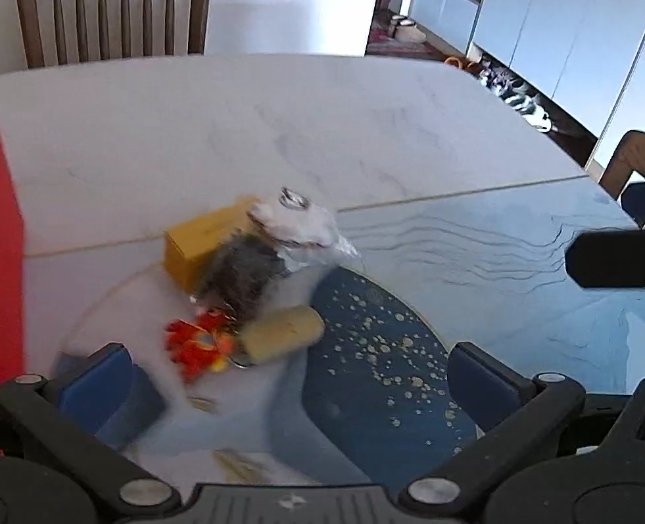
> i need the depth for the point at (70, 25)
~0.941 m
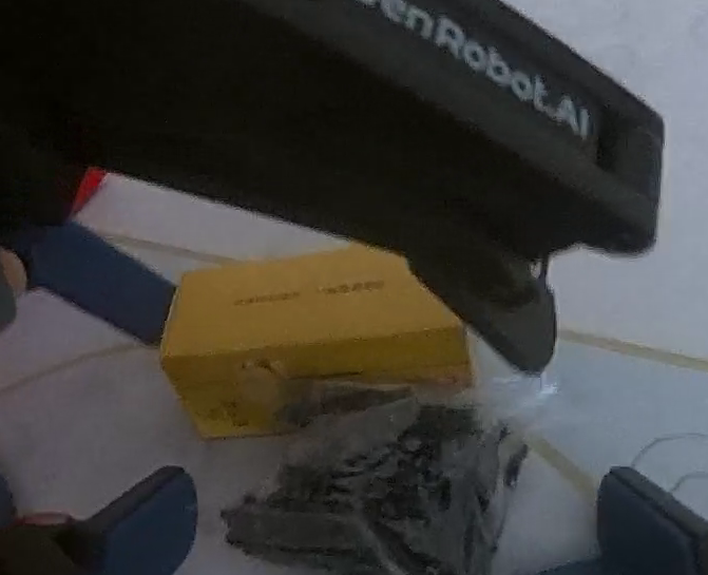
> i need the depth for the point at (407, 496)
~0.143 m
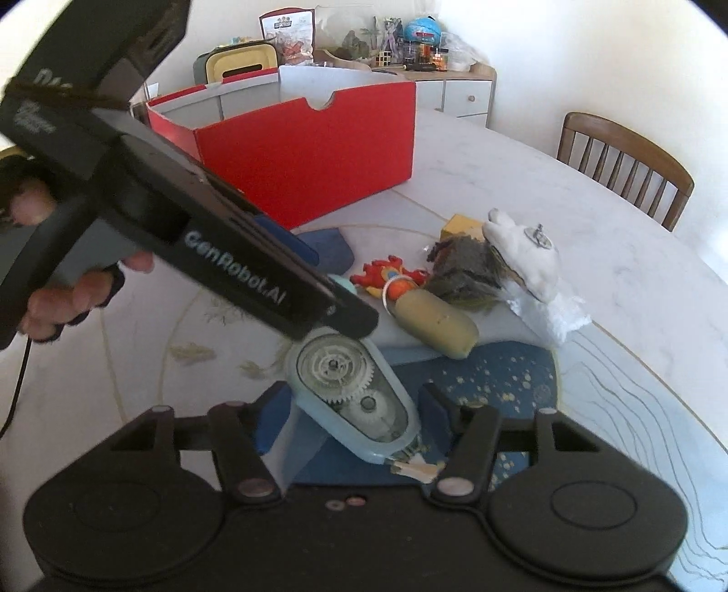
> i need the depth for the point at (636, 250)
~0.273 m
